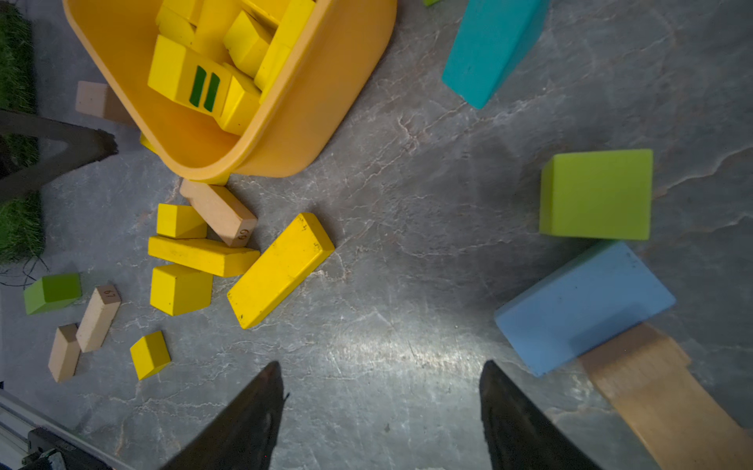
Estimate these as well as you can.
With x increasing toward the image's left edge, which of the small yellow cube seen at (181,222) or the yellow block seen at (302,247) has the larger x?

the small yellow cube

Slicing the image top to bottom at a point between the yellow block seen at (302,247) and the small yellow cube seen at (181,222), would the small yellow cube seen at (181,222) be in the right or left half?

left

